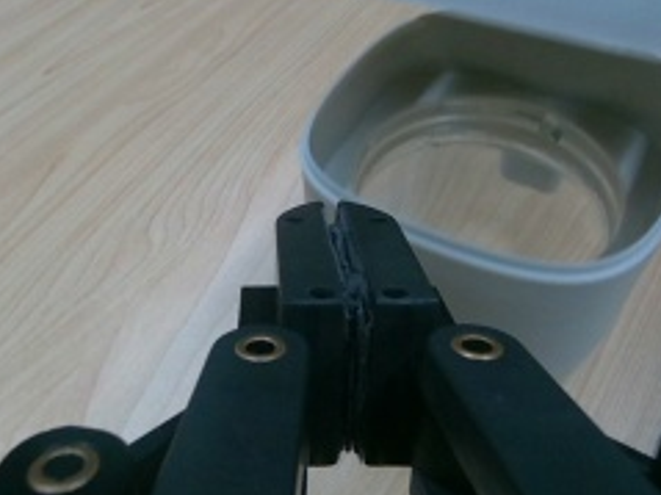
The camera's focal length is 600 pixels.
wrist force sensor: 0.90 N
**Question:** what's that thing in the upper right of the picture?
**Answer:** it's a pale grey container with rounded corners and a clear bottom you can see the wood grain through.

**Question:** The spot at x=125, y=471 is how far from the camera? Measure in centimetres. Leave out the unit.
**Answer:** 5.8

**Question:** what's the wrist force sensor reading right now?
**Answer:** the wrist force sensor reads 0.90 N.

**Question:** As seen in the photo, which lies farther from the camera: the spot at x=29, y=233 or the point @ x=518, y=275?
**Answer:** spot at x=29, y=233

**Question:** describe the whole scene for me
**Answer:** a black two-fingered gripper reaches in from the bottom of the frame with its jaws closed. just past it is a pale grey rounded container with a clear, circular part at its base, sitting on a light wood-look surface.

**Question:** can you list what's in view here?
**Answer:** there's a black gripper, a pale grey container with a see-through bottom, and a light wood-grain surface.

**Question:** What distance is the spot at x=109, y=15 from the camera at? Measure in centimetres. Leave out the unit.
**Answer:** 36.7

